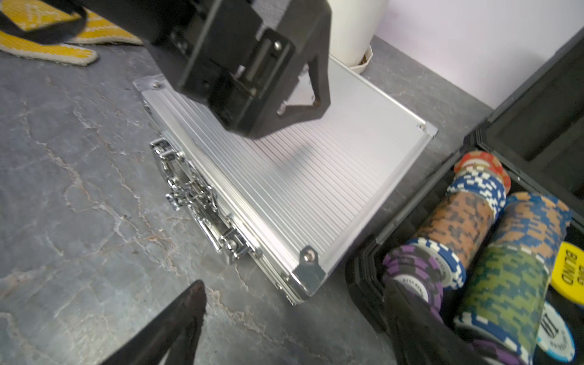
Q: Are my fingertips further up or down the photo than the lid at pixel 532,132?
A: down
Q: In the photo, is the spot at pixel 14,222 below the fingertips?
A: no
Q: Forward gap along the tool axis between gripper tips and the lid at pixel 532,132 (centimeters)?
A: 14.7 cm
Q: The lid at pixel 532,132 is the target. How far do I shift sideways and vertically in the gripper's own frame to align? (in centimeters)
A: 24.6 cm right / 3.3 cm up
